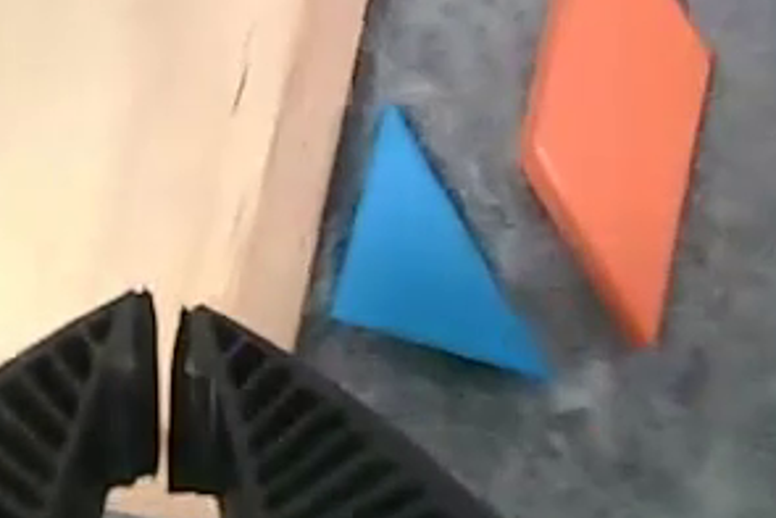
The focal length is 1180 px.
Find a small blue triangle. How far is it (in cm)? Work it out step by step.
Position in the image: (416, 280)
Edge pixels: (334, 320), (473, 239)
Size in pixels = √((473 − 334)² + (320 − 239)²) = 161 px
True size ≈ 2.5 cm
Depth = focal length × true size ÷ size in pixels = 1180 × 2.5 ÷ 161 = 18.3 cm
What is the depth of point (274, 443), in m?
0.108
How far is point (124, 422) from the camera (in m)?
0.114
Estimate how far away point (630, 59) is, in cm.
18.7
